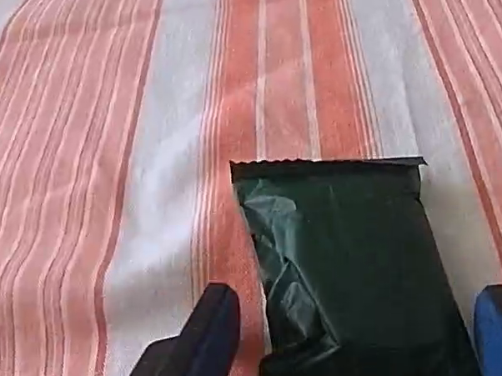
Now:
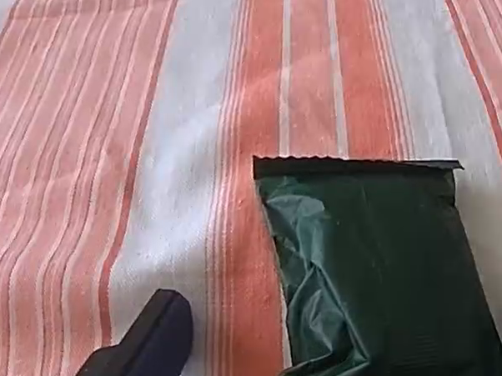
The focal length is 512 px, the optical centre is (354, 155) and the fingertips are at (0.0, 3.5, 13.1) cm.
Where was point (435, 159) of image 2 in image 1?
[401, 157]
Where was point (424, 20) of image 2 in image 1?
[392, 25]
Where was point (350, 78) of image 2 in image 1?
[322, 85]
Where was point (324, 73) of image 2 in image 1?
[298, 81]
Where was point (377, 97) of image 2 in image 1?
[347, 102]
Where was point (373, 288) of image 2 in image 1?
[343, 279]
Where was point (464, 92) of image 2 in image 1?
[431, 92]
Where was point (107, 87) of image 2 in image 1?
[96, 103]
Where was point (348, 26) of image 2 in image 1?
[320, 35]
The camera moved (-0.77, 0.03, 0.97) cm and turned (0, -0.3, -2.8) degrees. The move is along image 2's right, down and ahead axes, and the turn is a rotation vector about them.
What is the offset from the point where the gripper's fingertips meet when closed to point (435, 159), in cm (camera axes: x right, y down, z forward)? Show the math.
Match in image 1: (401, 157)
Lens distortion: small
Without the rotation = (401, 157) rotated by (0, 0.3, 2.8) degrees = (404, 159)
Shift in x = 404 − 435 = -31 px
Pixels from centre = 404 − 354 = 50 px
Depth = (focal length × move right − pixels from centre × move ahead) ÷ shift = (512 × (-0.77) − 50 × 0.97) ÷ (-31) = (-394.24 − 48.5) ÷ (-31) = -442.74 ÷ (-31) = 14.3 cm
Right of the camera = (x − centre x) × depth ÷ focal length = (435 − 354) × 14.3 ÷ 512 = 2.3 cm
Down from the camera = (y − centre y) × depth ÷ focal length = (159 − 155) × 14.3 ÷ 512 = 0.1 cm
From the fingertips = (right, down, depth) − fingertips = (2.3, 0.1, 14.3) − (0.0, 3.5, 13.1) = (2.3, -3.4, 1.2) cm
Is that point where the fingertips would close? no
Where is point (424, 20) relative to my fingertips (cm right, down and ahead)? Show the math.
Match in image 1: (392, 25)
Lens distortion: small
Without the rotation = (392, 25) rotated by (0, 0.3, 2.8) degrees = (401, 27)
Shift in x = 401 − 424 = -23 px
Pixels from centre = 401 − 354 = 47 px
Depth = (focal length × move right − pixels from centre × move ahead) ÷ shift = (512 × (-0.77) − 47 × 0.97) ÷ (-23) = (-394.24 − 45.59) ÷ (-23) = -439.83 ÷ (-23) = 19.1 cm
Right of the camera ≈ 2.7 cm
Down from the camera ≈ -5.2 cm
From the fingertips = (right, down, depth) − fingertips = (2.7, -5.2, 19.1) − (0.0, 3.5, 13.1) = (2.7, -8.7, 6.0) cm
Is that point where the fingertips would close? no
